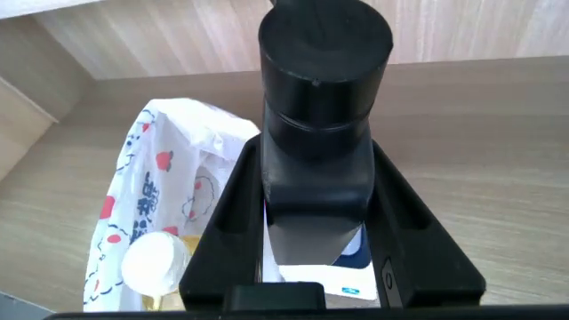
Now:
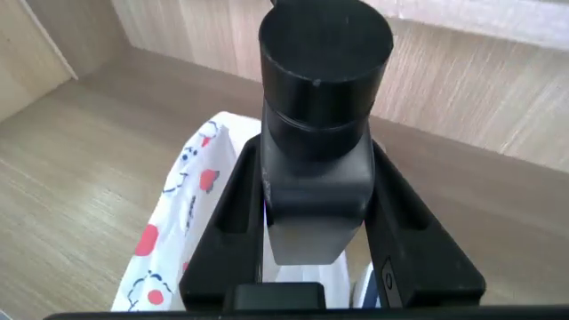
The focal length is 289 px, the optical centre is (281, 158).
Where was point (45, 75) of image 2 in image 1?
[31, 127]
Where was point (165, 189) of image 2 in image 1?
[117, 170]
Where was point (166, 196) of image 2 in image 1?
[118, 173]
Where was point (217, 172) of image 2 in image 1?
[171, 152]
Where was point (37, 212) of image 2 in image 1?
[50, 231]
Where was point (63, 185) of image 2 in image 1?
[65, 205]
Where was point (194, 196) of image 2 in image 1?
[147, 172]
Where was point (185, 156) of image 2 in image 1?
[129, 142]
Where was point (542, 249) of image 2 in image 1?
[463, 127]
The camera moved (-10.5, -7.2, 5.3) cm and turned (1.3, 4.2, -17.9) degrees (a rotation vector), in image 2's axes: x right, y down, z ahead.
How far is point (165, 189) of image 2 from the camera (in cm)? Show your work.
Same point in image 1: (117, 170)
Lens distortion: small
Corrected for the turn = (117, 170) rotated by (-1.3, -4.2, 17.9) degrees = (92, 120)
Parallax in x = 92 - 165 = -73 px
Pixels from centre = 92 - 281 = -189 px
Depth = (focal length * move right - pixels from centre * move ahead) / parallax = (289 * (-10.5) - (-189) * 5.3) / (-73) = (-3034.5 - (-1001.7)) / (-73) = -2032.8 / (-73) = 27.8 cm
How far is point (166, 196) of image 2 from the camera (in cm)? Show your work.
Same point in image 1: (118, 173)
Lens distortion: small
Corrected for the turn = (118, 173) rotated by (-1.3, -4.2, 17.9) degrees = (92, 124)
Parallax in x = 92 - 166 = -74 px
Pixels from centre = 92 - 281 = -189 px
Depth = (focal length * move right - pixels from centre * move ahead) / parallax = (289 * (-10.5) - (-189) * 5.3) / (-74) = (-3034.5 - (-1001.7)) / (-74) = -2032.8 / (-74) = 27.5 cm
